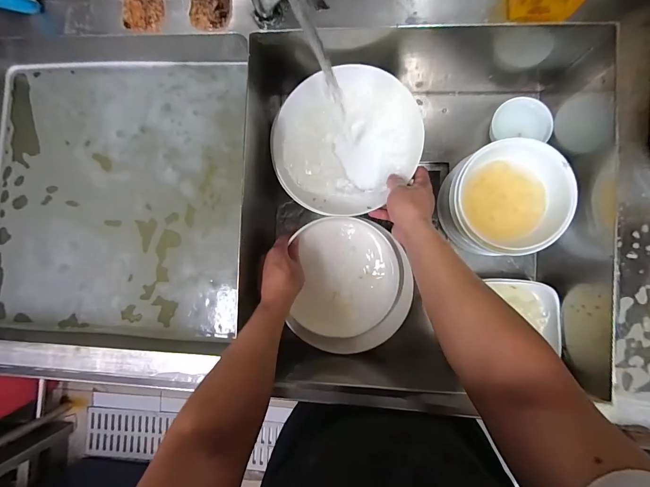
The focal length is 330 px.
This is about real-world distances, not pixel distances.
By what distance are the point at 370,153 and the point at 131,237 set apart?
465 millimetres

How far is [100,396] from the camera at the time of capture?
1493 millimetres

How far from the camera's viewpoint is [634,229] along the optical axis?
0.458 metres

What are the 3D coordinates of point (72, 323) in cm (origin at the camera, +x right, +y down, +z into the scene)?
(-46.4, 14.7, 60.7)

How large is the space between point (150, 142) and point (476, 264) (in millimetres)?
684

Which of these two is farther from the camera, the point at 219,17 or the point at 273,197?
the point at 273,197

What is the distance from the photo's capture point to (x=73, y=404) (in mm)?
1484

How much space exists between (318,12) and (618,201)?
20.01 inches

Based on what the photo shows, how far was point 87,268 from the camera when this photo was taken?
616 millimetres

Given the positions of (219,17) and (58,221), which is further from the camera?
(58,221)

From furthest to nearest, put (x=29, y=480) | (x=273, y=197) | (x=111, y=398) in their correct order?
(x=111, y=398) > (x=29, y=480) > (x=273, y=197)

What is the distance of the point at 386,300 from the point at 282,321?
0.713ft

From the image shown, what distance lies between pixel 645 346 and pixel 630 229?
161 millimetres

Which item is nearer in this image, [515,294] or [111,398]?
[515,294]

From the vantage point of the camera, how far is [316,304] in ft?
2.094

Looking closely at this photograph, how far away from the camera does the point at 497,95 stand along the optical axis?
68.5 centimetres

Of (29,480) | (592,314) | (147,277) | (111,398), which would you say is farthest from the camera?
(111,398)

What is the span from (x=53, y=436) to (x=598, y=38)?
2.083 m

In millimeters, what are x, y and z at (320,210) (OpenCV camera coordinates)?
(-9, -57, 577)

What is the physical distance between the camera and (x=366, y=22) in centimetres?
53.5

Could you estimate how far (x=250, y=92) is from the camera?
53.5cm

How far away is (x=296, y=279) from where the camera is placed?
1.794 feet

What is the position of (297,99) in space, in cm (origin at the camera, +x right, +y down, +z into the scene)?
(-5.0, -26.0, 59.5)
